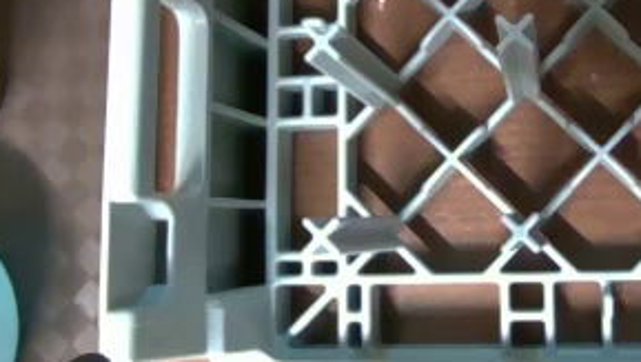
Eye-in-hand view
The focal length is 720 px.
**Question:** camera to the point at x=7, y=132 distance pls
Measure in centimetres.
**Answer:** roughly 33.7 centimetres

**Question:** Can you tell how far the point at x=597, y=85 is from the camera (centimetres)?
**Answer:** roughly 26.0 centimetres

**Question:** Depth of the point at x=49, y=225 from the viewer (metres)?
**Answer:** roughly 0.328 metres

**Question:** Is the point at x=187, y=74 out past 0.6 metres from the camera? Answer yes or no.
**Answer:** no

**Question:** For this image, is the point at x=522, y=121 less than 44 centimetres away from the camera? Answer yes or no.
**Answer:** yes

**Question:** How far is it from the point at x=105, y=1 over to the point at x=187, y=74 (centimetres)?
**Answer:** roughly 10.2 centimetres

